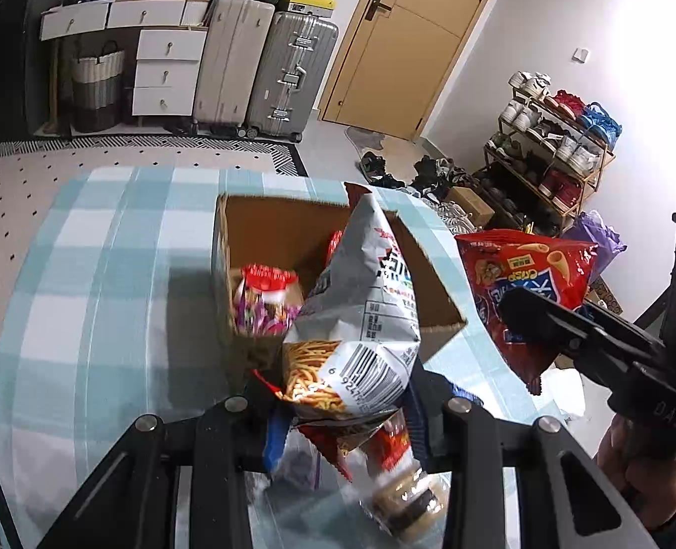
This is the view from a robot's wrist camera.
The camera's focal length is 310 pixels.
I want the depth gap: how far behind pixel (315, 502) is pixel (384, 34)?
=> 1.446 metres.
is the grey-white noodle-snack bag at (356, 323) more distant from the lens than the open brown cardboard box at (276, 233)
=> No.
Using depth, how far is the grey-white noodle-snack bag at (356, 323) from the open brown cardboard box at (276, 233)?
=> 0.234 metres.
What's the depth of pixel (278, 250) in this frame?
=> 0.333 metres.
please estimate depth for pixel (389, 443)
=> 0.236 metres.
